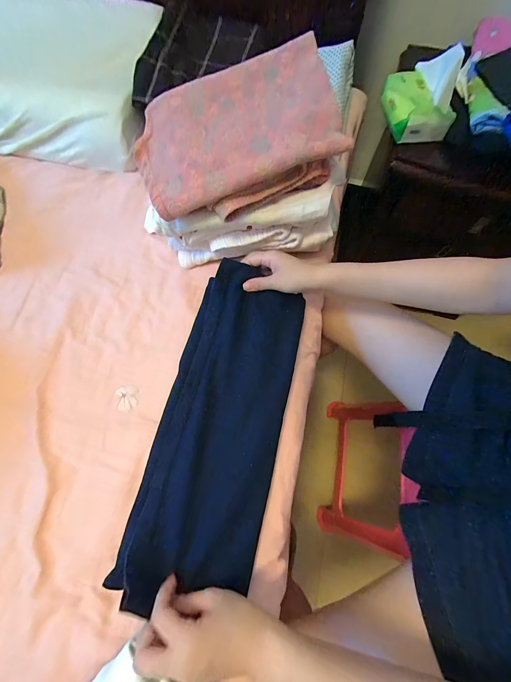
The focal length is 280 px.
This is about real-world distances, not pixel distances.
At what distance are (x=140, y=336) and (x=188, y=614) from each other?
0.345 m

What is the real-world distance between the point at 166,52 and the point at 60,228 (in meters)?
0.375

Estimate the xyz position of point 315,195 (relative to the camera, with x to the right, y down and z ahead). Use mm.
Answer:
(84, -205, 397)

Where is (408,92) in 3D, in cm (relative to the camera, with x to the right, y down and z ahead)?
(29.5, -47.8, 54.4)

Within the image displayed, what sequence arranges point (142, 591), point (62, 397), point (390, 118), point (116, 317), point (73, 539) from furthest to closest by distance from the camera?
point (390, 118)
point (116, 317)
point (62, 397)
point (73, 539)
point (142, 591)

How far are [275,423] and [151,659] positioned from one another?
27.0cm

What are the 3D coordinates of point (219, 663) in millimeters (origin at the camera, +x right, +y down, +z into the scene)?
(-33, 294, 258)

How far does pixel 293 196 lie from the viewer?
1.279 feet

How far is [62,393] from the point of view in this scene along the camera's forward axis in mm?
411

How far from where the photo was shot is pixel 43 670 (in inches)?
12.13

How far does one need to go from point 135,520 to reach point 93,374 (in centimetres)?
21.3

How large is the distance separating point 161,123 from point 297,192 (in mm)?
207

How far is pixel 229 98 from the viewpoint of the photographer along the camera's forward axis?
0.376 m

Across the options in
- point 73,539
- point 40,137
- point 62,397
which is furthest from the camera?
point 40,137

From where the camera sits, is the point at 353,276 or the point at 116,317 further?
the point at 116,317

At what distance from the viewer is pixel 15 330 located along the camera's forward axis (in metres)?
0.443

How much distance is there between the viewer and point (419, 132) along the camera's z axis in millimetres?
552

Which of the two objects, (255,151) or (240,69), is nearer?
(255,151)

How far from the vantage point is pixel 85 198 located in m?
0.542

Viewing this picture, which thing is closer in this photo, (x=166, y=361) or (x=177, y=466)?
(x=177, y=466)

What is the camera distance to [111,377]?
0.428 m

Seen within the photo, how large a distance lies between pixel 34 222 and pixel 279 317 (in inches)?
19.18

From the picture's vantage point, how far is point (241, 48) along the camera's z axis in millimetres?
600
